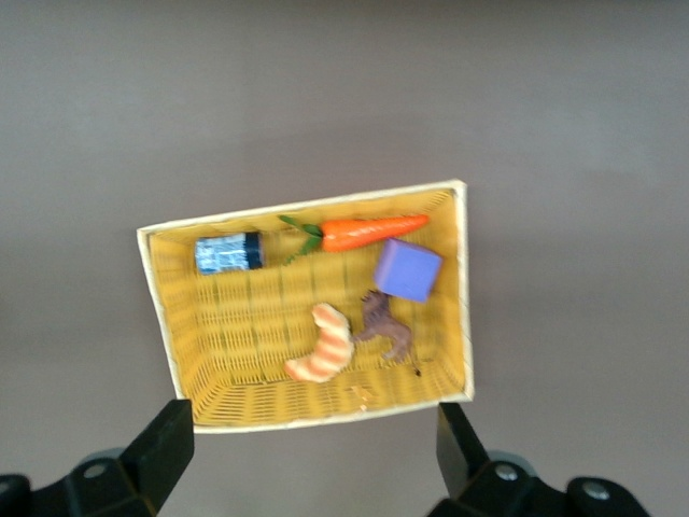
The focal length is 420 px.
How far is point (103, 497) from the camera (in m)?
0.096
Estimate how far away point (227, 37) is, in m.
0.508
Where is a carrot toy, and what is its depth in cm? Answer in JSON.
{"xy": [340, 234], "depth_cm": 52.5}
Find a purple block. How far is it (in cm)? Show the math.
Position in the image: (407, 268)
Edge pixels: (379, 262), (434, 280)
Apparent size = √((434 − 379)² + (280 − 262)²) = 58 px
Actual size ≈ 7.2 cm
Distance = focal length × actual size ÷ apparent size = 420 × 7.2 ÷ 58 = 52.1 cm
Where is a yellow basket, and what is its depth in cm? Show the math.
Position in the image: (233, 325)
Edge pixels: (162, 336), (467, 290)
Apparent size = √((467 − 162)² + (336 − 290)²) = 308 px
Actual size ≈ 38.5 cm
Distance = focal length × actual size ÷ apparent size = 420 × 38.5 ÷ 308 = 52.5 cm
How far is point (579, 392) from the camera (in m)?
0.634
